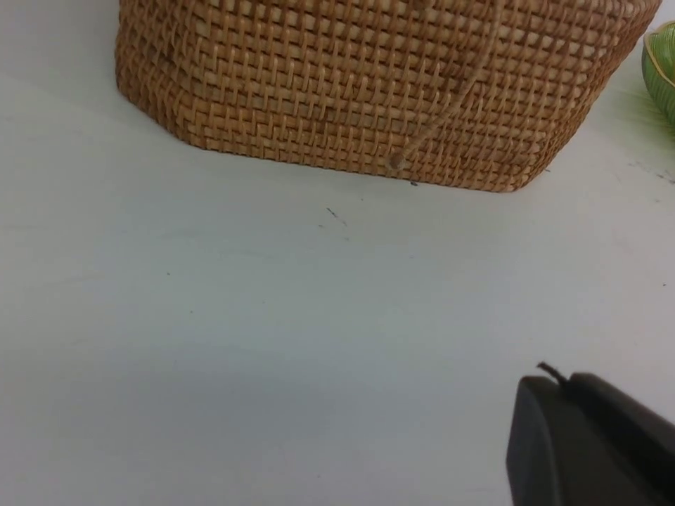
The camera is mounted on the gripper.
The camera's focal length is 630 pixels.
How far is the spot at [281, 218] from the spot at [343, 178]?
Options: 2.7 cm | 5.4 cm
-> 5.4 cm
How far is the spot at [490, 102] from the spot at [206, 265]?
Options: 7.7 cm | 15.4 cm | 3.9 cm
-> 15.4 cm
How far is the spot at [481, 45] from the spot at [65, 230]?
Options: 9.4 cm | 28.0 cm | 13.6 cm | 19.5 cm
-> 19.5 cm
How far does the camera sit from the spot at [490, 102]?
Options: 30.6 cm | 47.7 cm
-> 30.6 cm
How much more depth does the spot at [44, 121] have than the spot at [65, 230]?
Options: 8.2 cm | 15.3 cm | 4.4 cm | 28.4 cm
-> 4.4 cm
Give the depth of the spot at [481, 45] relative to the camera.
Options: 50.5 cm | 28.5 cm | 16.1 cm | 89.5 cm
-> 28.5 cm
Range to the spot at [206, 265]?
Options: 27.0 cm | 13.7 cm
-> 27.0 cm
From the camera, how far is the spot at [281, 218]?
Options: 128.9 cm | 15.1 cm | 30.9 cm | 63.1 cm
-> 30.9 cm
